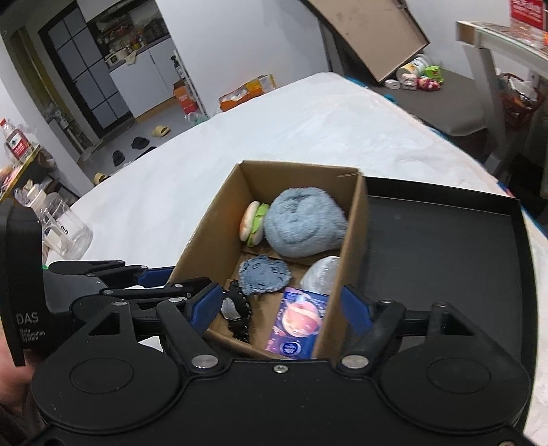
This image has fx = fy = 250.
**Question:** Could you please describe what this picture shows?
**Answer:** A black two-fingered gripper is held over a white table with an open box of soft items and a flat black surface beside it.

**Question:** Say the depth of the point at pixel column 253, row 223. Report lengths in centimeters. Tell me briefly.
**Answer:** 29.3 centimeters from the camera.

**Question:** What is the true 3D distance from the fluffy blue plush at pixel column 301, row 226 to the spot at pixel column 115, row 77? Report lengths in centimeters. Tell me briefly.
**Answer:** About 280.6 centimeters.

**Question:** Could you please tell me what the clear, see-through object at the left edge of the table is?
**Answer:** A clear pitcher or jug

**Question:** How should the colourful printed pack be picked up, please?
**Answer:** Please grip it gently by its sides so that the wrapping isn't crushed or torn.

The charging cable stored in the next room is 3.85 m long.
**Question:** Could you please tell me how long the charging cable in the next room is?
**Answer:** 3.85 m

